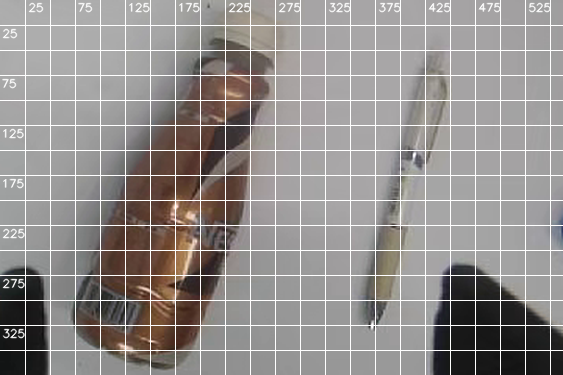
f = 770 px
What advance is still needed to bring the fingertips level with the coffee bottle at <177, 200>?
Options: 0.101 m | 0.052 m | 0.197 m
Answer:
0.197 m
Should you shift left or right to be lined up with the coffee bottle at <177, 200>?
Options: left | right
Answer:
left
